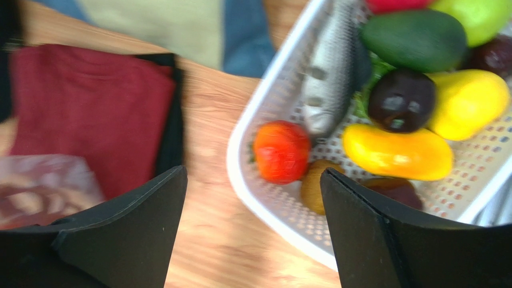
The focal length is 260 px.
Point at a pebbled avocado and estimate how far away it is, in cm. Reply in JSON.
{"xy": [417, 38], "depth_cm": 23.8}
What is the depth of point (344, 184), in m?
0.113
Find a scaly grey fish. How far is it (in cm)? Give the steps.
Pixel: (338, 71)
Edge pixels: (312, 141), (355, 24)
Size in the image = √((355 - 312)² + (141 - 24)²) = 125 px
Actual size ≈ 13.9 cm
Depth = focal length × actual size / size in the image = 260 × 13.9 / 125 = 28.9 cm
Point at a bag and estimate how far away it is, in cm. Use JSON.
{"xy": [212, 31], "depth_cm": 29.7}
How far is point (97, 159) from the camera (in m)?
0.382
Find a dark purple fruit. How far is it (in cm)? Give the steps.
Pixel: (402, 94)
Edge pixels: (391, 132), (412, 70)
Size in the image = √((412 - 391)² + (132 - 70)²) = 65 px
Actual size ≈ 6.2 cm
Depth = focal length × actual size / size in the image = 260 × 6.2 / 65 = 24.8 cm
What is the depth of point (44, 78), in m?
0.395
